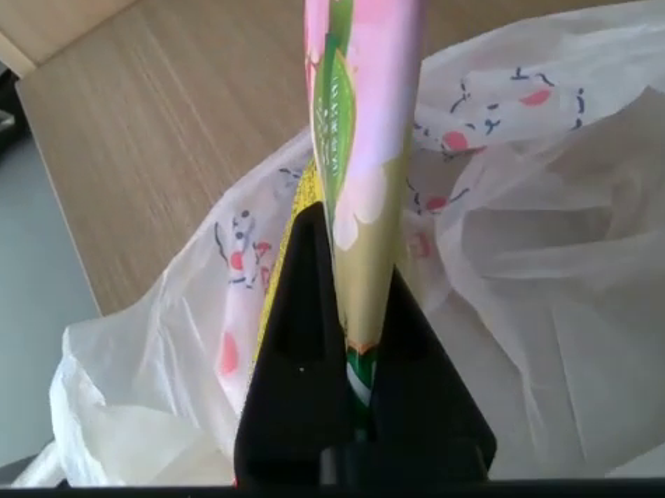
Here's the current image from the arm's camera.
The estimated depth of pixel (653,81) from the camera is 18 centimetres.
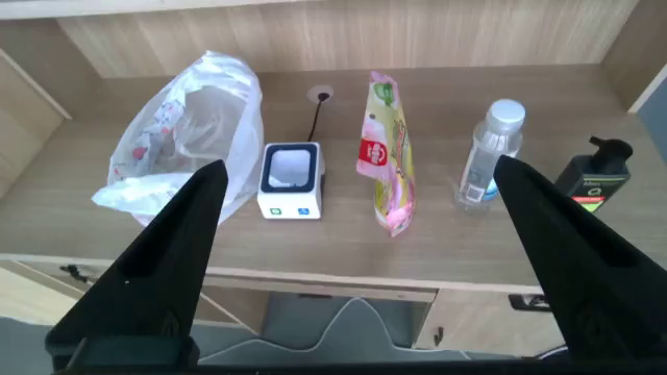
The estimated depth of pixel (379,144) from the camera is 37 centimetres.
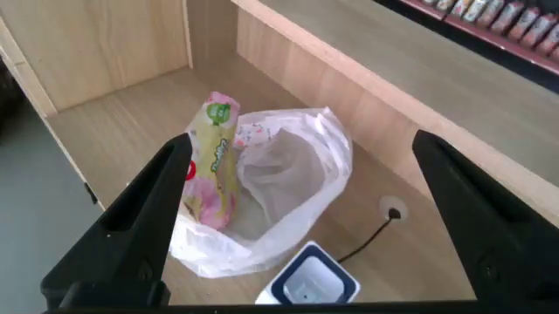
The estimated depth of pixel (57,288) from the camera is 6 centimetres.
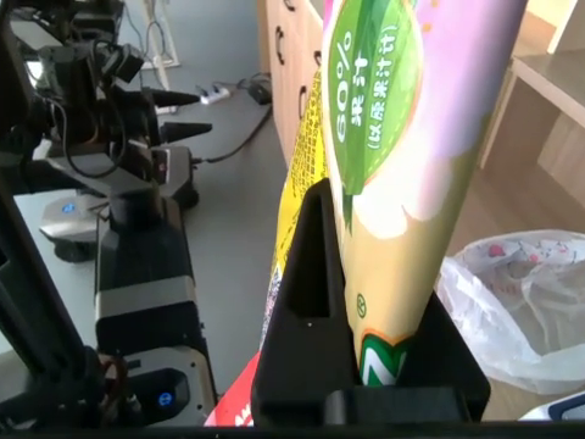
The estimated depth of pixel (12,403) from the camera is 41 centimetres.
